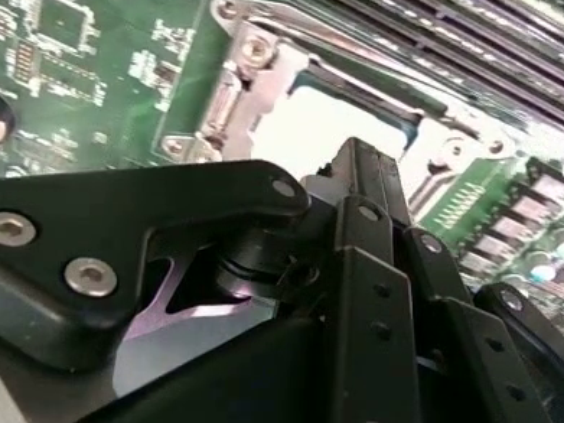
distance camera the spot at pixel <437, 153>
Approx. 18.6 cm
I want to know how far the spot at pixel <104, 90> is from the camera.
Approx. 19.7 cm
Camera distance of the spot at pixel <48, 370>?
Approx. 7.5 cm
